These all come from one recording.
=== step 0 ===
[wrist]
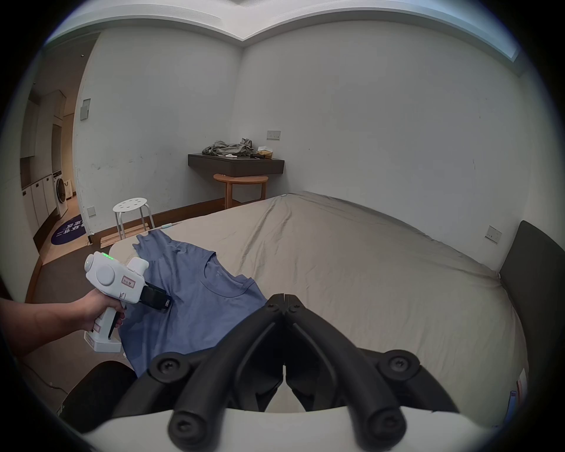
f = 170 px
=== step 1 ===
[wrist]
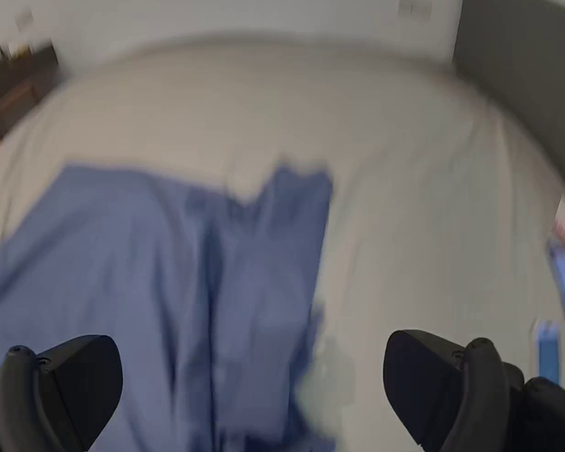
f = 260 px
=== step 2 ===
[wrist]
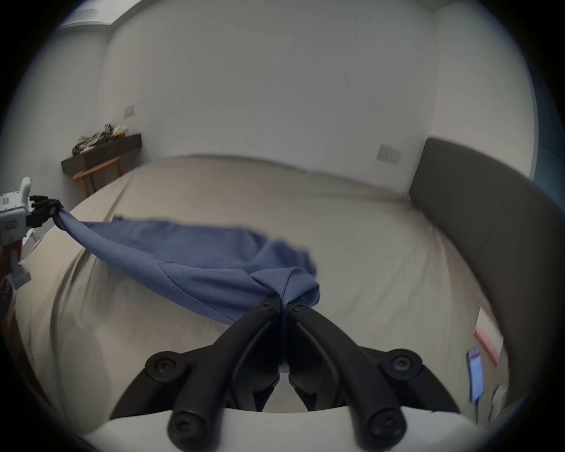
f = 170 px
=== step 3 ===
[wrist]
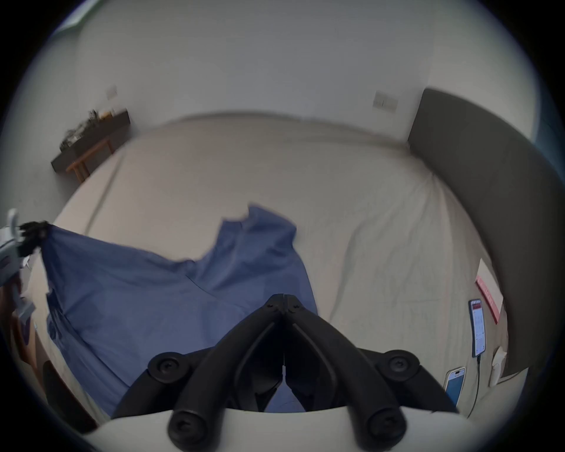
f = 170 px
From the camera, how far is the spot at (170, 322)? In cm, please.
20.1
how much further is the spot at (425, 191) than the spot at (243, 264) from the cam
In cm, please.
22.0
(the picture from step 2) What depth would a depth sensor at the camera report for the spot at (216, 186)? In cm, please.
68.4
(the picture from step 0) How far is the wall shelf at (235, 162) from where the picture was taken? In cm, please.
118.5
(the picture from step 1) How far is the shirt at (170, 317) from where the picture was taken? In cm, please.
27.6
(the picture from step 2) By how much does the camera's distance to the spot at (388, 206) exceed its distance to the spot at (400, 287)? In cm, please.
43.1
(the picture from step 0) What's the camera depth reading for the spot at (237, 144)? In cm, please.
153.9
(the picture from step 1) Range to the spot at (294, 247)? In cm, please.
34.5
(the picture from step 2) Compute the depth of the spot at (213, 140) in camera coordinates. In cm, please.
103.2
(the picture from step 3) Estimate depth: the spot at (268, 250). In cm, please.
29.4
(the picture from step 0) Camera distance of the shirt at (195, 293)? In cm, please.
37.8
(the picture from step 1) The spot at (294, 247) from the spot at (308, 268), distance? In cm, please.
3.6
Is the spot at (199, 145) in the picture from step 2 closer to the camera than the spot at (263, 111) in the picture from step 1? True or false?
False.
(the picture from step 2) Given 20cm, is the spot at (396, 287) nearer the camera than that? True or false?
False.
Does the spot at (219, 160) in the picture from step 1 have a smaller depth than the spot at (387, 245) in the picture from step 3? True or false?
False.
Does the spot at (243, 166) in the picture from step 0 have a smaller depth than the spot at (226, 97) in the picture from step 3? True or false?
False.
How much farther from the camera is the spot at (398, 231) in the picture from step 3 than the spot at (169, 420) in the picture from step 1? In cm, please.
14.7
